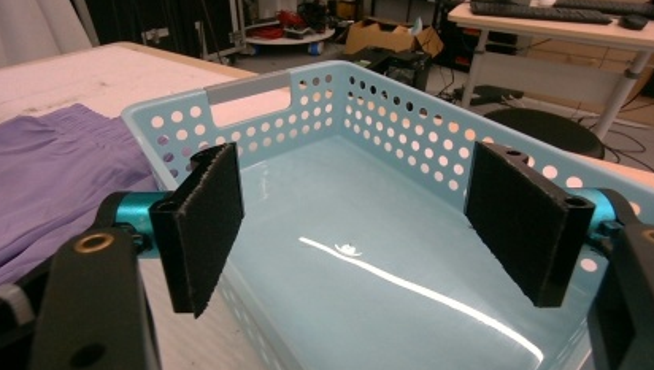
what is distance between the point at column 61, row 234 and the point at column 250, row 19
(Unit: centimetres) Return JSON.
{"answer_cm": 316.1}

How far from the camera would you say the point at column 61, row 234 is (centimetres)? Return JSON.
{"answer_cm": 21.5}

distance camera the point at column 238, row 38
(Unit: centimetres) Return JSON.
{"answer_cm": 265.4}

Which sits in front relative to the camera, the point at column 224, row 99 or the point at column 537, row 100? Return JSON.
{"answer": "point at column 224, row 99"}

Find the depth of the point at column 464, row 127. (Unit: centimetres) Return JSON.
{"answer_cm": 26.2}

